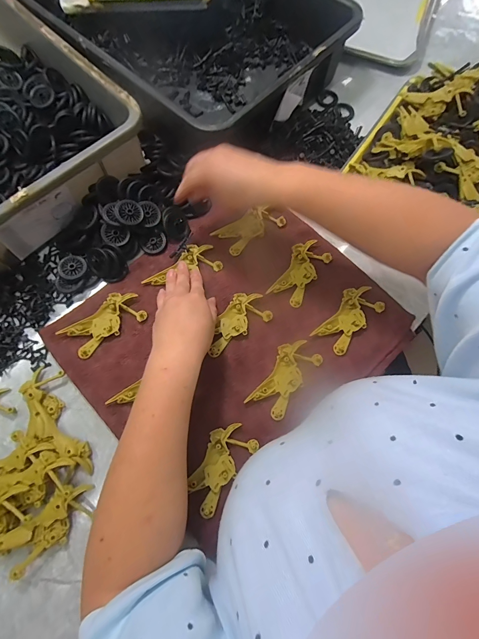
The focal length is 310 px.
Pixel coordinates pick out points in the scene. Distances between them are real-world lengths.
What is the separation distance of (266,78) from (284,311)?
0.47 metres

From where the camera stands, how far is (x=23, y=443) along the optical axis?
354 millimetres

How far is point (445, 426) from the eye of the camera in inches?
8.87

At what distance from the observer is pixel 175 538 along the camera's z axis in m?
0.28

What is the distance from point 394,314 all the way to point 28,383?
482mm

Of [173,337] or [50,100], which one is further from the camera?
[50,100]

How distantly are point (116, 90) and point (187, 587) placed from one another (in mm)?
565

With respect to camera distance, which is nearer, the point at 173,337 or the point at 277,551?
the point at 277,551

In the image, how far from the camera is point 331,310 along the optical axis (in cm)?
42.9

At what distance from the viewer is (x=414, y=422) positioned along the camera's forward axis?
9.61 inches

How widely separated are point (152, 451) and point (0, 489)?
0.20m

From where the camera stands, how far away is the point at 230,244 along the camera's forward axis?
0.45m

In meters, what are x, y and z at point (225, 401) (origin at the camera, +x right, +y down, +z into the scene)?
(-0.017, 0.102, 0.383)

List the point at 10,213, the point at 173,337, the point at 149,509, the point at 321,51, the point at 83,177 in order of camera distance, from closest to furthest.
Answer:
the point at 149,509 < the point at 173,337 < the point at 10,213 < the point at 83,177 < the point at 321,51

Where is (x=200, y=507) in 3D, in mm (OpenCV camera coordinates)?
(-44, 211, 347)

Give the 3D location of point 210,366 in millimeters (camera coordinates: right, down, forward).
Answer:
(-37, 60, 397)

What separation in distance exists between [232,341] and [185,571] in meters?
0.24

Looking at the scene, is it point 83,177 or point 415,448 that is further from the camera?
point 83,177

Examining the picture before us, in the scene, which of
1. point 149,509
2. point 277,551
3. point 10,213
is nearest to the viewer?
point 277,551

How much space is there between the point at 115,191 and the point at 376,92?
54.4 centimetres

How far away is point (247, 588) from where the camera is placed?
21.1 centimetres

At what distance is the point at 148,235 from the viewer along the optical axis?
44.3cm

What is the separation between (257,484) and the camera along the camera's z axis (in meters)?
0.28
